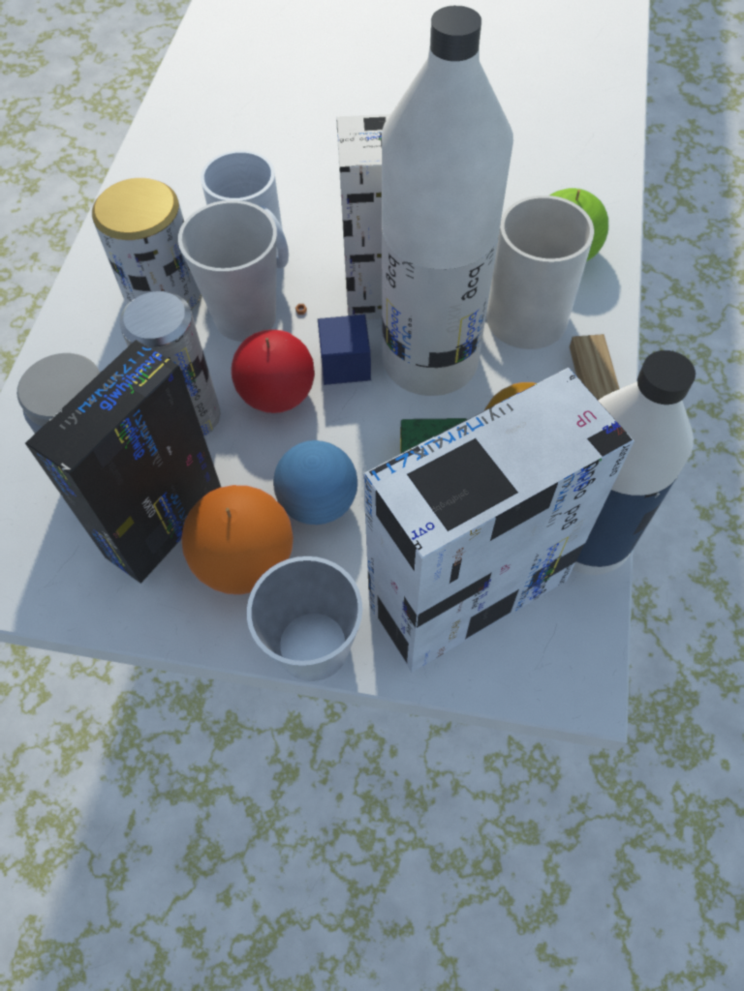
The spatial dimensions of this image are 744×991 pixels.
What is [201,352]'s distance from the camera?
648mm

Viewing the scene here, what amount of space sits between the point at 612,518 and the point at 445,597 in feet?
0.461

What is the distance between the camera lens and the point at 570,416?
0.478m

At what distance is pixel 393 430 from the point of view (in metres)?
0.717

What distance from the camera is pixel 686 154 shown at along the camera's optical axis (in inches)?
73.63

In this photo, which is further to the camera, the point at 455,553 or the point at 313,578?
the point at 313,578

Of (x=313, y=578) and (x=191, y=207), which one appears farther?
(x=191, y=207)

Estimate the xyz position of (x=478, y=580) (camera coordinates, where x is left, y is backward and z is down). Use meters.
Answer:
(-0.066, -0.519, 0.053)

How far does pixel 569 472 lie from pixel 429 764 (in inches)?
34.32

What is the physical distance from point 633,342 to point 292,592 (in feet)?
1.307

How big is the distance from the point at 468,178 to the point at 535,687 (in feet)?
1.170

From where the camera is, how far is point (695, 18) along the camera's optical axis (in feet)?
6.951

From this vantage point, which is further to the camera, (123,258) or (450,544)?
(123,258)

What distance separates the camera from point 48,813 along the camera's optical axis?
3.941 feet

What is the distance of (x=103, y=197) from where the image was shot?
27.72 inches

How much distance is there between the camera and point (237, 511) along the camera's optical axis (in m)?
0.593

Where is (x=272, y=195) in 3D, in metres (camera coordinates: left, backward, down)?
(0.090, -0.748, -0.271)

